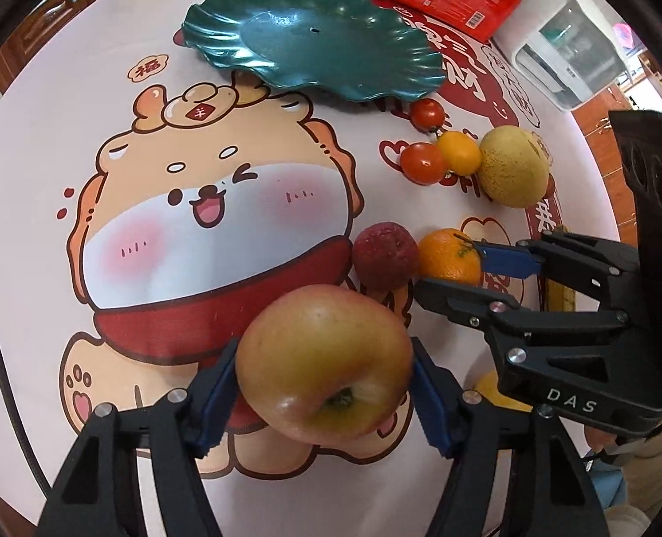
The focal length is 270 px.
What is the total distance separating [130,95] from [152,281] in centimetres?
14.8

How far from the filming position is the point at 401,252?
0.413 feet

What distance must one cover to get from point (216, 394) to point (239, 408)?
5.3 centimetres

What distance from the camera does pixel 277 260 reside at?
136 millimetres

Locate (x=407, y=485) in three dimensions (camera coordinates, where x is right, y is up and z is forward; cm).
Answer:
(5.0, -13.8, 12.8)

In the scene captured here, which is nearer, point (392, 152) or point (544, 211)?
point (392, 152)

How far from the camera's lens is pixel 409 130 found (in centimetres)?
18.6

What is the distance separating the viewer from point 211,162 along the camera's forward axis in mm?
137

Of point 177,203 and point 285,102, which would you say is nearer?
point 177,203

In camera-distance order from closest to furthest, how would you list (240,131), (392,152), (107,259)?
1. (107,259)
2. (240,131)
3. (392,152)

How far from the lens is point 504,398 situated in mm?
116

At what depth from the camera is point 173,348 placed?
0.11m

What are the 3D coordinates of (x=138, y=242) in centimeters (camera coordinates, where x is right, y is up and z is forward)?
(-10.1, 1.4, 11.7)

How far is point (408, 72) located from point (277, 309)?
9.27 inches

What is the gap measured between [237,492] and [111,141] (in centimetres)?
22.6

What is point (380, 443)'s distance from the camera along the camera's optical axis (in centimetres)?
13.0

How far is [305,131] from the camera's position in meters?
0.16

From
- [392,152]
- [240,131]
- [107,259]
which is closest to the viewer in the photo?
[107,259]

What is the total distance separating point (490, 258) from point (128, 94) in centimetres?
27.4

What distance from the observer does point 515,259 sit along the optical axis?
131 mm

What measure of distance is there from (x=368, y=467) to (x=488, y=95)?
0.40m

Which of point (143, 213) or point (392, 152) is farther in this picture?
point (392, 152)

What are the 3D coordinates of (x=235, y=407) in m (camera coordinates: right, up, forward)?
(-0.046, -0.068, 0.115)
